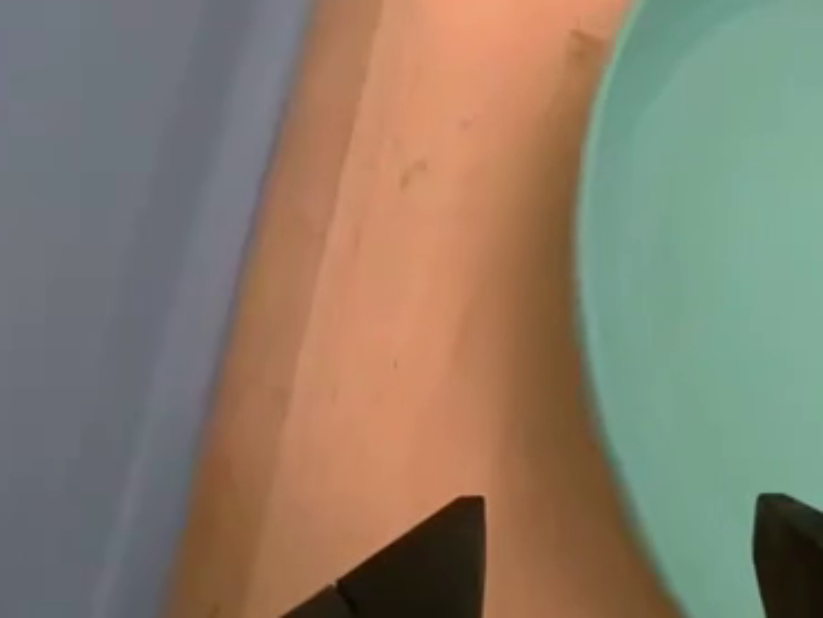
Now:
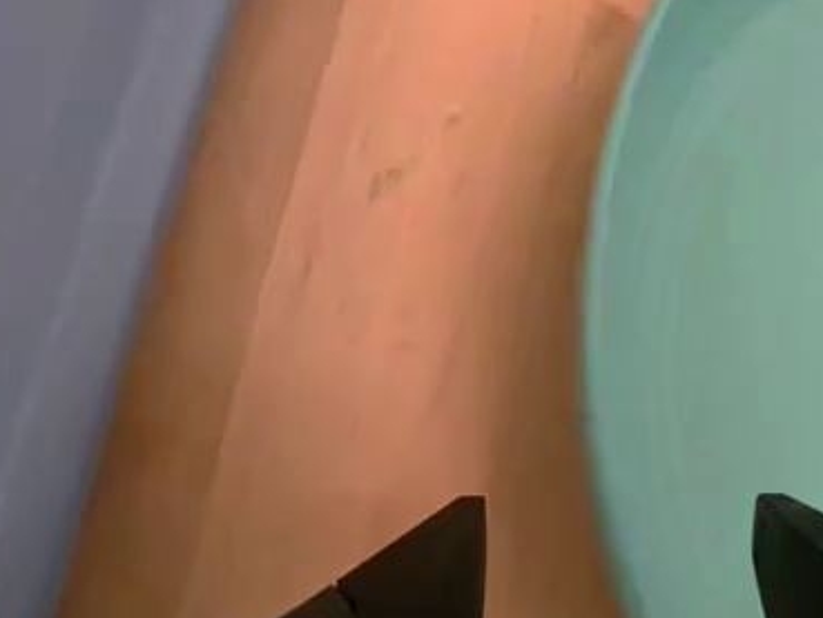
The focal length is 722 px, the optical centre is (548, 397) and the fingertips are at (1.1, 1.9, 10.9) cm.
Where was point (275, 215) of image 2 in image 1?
[327, 215]
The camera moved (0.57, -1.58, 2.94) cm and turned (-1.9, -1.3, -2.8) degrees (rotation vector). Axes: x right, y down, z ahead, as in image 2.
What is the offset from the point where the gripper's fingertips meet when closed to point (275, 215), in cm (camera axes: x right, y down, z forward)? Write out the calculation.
In image 1: (327, 215)
Lens distortion: small
Corrected for the turn = (327, 215) rotated by (1.9, 1.3, 2.8) degrees = (353, 180)
Disparity in x = 353 − 275 = 78 px
Pixels from centre = 353 − 548 = -195 px
Depth = (focal length × move right − pixels from centre × move ahead) / disparity = (722 × 0.57 − (-195) × 2.94) / 78 = (411.54 − (-573.3)) / 78 = 984.84 / 78 = 12.6 cm
Right of the camera = (x − centre x) × depth / focal length = (275 − 548) × 12.6 / 722 = -4.8 cm
Down from the camera = (y − centre y) × depth / focal length = (215 − 397) × 12.6 / 722 = -3.2 cm
Offset = (right, down, depth) − fingertips = (-4.8, -3.2, 12.6) − (1.1, 1.9, 10.9) = (-5.9, -5.1, 1.7) cm
Between the fingers? no
